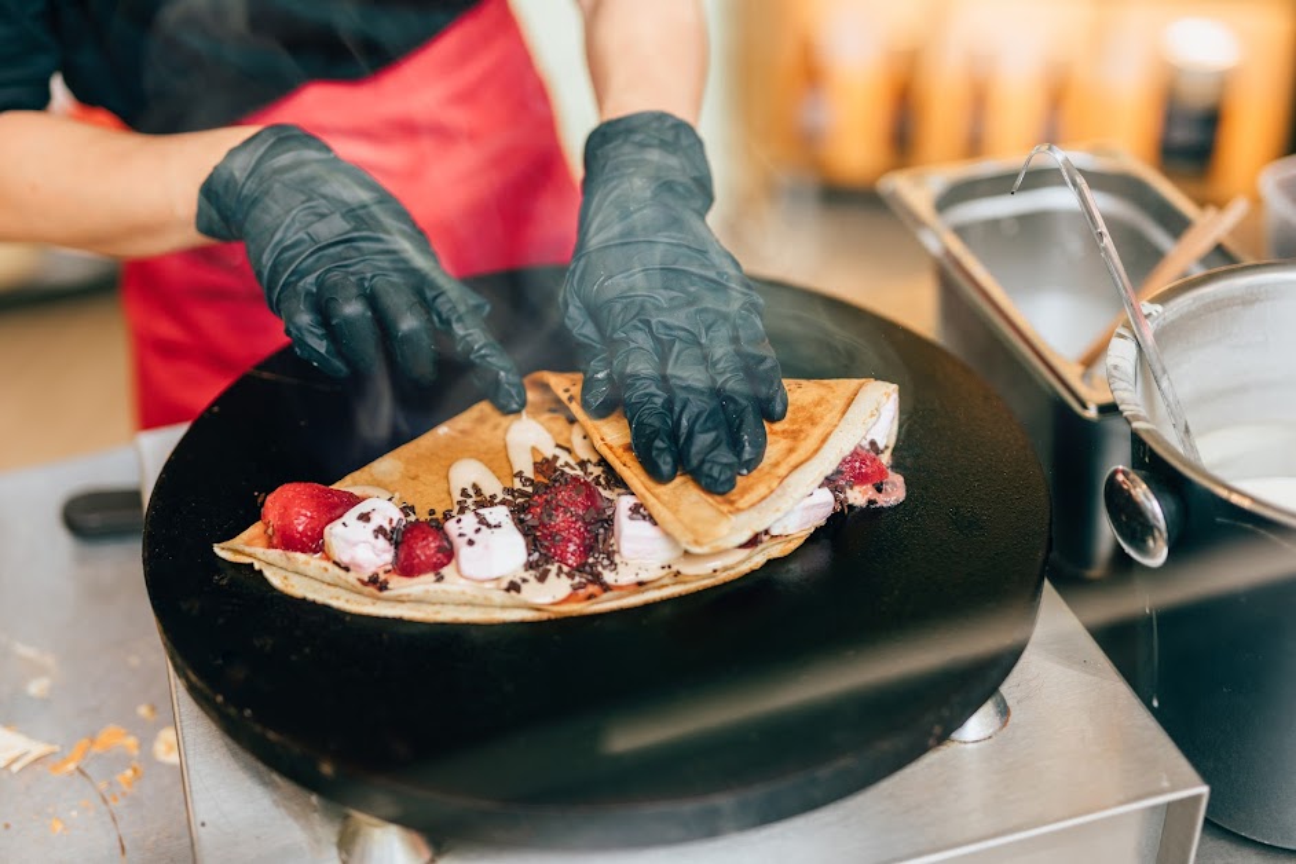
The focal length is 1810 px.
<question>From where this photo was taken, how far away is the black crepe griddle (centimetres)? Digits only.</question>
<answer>75.0</answer>
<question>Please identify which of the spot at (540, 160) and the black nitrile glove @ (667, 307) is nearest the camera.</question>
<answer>black nitrile glove @ (667, 307)</answer>
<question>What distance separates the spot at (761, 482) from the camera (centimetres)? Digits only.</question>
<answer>82.7</answer>
